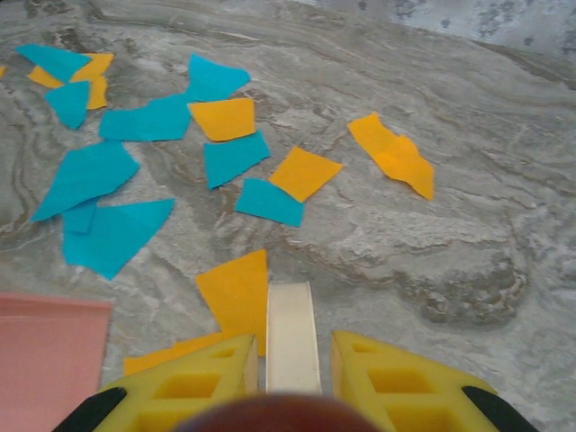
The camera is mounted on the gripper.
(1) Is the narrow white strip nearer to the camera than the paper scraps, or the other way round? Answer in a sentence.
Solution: That's the narrow white strip.
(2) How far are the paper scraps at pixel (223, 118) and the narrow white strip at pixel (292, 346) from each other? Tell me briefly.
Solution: Roughly 299 millimetres in a straight line.
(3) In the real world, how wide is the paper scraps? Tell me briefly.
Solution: roughly 58 millimetres
